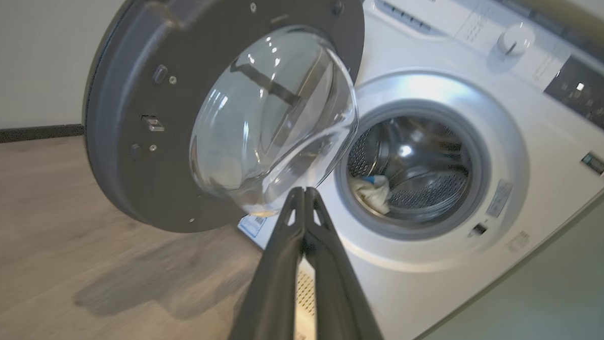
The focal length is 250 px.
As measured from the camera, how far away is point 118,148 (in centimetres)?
21.6

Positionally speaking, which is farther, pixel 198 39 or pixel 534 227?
pixel 534 227

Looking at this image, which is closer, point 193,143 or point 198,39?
point 198,39

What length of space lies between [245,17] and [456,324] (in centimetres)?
77.0

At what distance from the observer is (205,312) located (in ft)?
1.966

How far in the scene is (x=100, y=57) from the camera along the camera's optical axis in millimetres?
193

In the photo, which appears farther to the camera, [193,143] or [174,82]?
[193,143]

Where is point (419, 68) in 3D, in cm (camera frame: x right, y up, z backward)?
(24.1, 20.7, -49.1)

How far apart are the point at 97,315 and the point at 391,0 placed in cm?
88.7

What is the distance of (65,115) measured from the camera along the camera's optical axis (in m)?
0.816

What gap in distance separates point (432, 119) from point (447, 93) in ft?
0.192

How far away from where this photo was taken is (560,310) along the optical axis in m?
0.489

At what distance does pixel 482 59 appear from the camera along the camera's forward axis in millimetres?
440

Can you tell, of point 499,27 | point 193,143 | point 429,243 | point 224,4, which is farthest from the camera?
point 429,243

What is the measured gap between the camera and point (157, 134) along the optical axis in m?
0.236

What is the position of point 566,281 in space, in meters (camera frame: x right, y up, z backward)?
(0.535, -0.226, -0.469)

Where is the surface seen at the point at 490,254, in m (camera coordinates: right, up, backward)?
(0.403, -0.182, -0.518)

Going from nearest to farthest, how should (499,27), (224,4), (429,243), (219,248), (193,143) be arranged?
1. (224,4)
2. (193,143)
3. (499,27)
4. (429,243)
5. (219,248)

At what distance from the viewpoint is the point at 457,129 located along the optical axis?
497 millimetres

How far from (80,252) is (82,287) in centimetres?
9.5

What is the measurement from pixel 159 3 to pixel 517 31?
54.9cm

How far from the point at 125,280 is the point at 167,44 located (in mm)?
613

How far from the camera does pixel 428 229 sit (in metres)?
0.580
